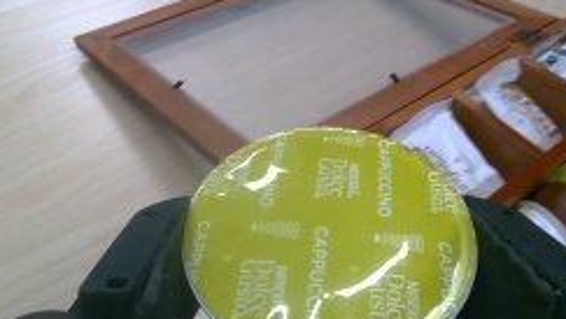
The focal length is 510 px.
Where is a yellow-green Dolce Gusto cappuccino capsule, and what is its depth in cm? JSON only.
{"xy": [331, 243], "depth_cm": 8.8}
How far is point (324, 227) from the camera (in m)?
0.09
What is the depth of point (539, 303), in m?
0.07
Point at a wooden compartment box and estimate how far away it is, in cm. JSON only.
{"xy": [259, 59], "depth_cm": 34.4}
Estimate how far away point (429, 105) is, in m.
0.26
